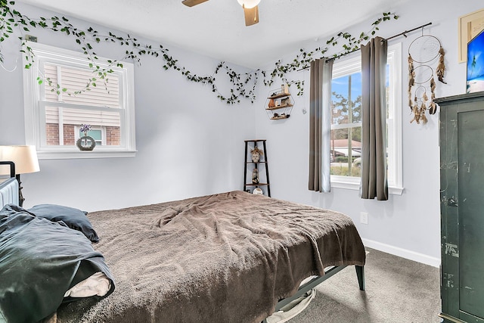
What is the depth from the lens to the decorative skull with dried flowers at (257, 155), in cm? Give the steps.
Opposite edges: (256, 145), (256, 163)
Physical size across the line of sight ≈ 28.5 cm
Size in pixels = 163 - 145 = 18 px
Focal length ≈ 250 px
Depth = focal length * physical size / size in pixels = 250 * 28.5 / 18 = 395.8 cm
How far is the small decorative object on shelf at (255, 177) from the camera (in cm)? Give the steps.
Opposite edges: (254, 168), (256, 184)
Physical size across the line of sight ≈ 27.7 cm
Size in pixels = sqrt((256 - 254)^2 + (184 - 168)^2) = 16 px
Depth = focal length * physical size / size in pixels = 250 * 27.7 / 16 = 432.8 cm
